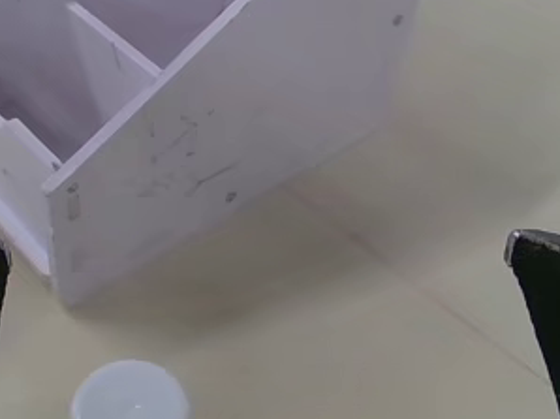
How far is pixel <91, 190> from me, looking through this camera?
0.250 m
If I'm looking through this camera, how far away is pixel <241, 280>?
0.312 m
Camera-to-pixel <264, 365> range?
0.286 m
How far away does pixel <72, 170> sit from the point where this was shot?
0.237 m
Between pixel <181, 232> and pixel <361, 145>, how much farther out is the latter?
0.070 m
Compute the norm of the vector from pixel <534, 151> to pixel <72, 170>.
0.254 m
